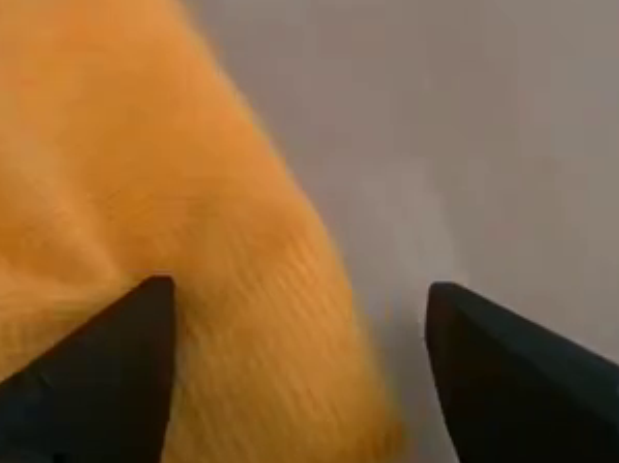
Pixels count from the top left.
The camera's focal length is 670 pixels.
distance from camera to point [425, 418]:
11.4 cm
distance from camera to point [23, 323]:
10.5 cm
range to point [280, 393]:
10.6 cm
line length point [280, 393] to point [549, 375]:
4.5 cm
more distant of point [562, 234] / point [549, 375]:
point [562, 234]
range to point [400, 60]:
13.4 cm
